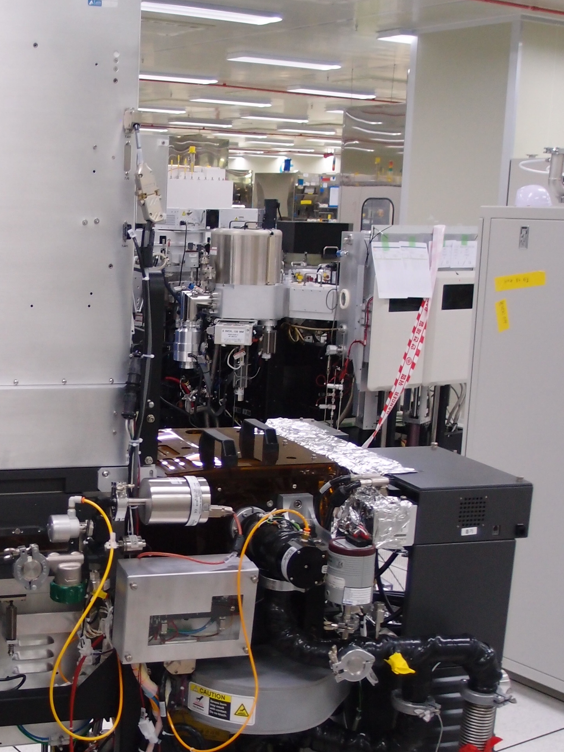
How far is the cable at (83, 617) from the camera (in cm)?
190.6
